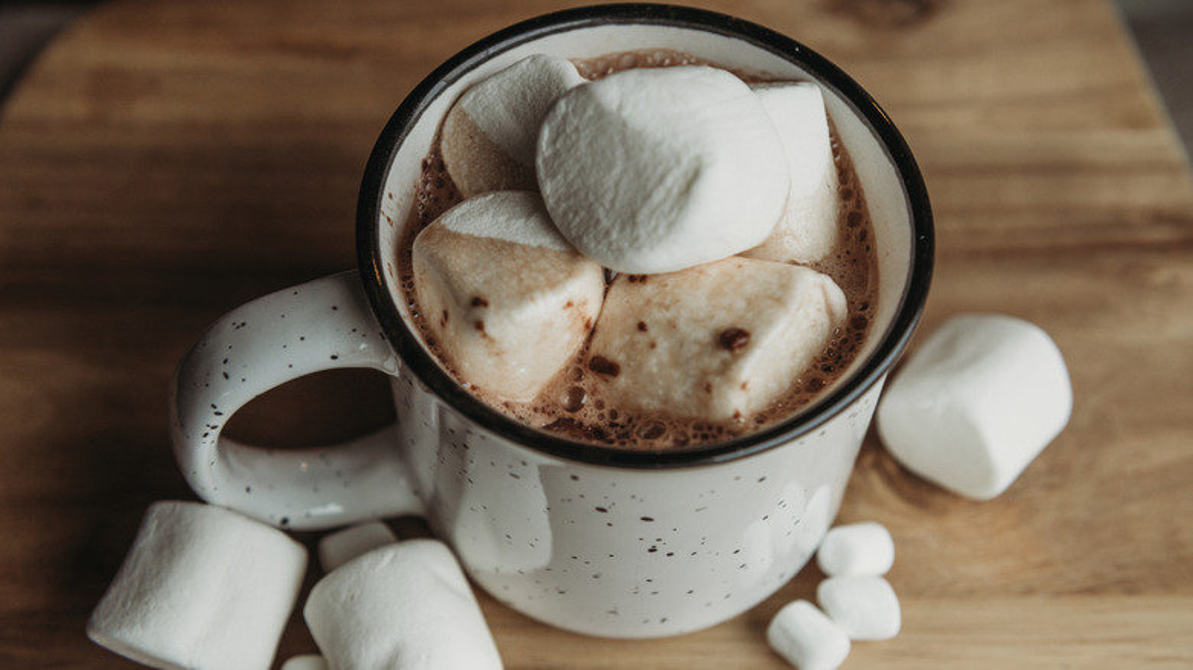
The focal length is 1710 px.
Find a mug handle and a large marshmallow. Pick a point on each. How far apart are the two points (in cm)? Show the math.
Mug handle: pixel (268, 366), depth ~ 26.7 cm
Large marshmallow: pixel (711, 337), depth ~ 25.9 cm
Gap in the image plane ~ 6.9 cm
Depth gap = 26.7 - 25.9 = 0.8 cm
Distance = sqrt(gap in the image plane**2 + depth gap**2) = sqrt(6.9**2 + 0.8**2) = 6.9 cm
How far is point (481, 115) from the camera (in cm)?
27.9
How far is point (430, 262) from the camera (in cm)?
26.6
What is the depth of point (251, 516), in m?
0.310
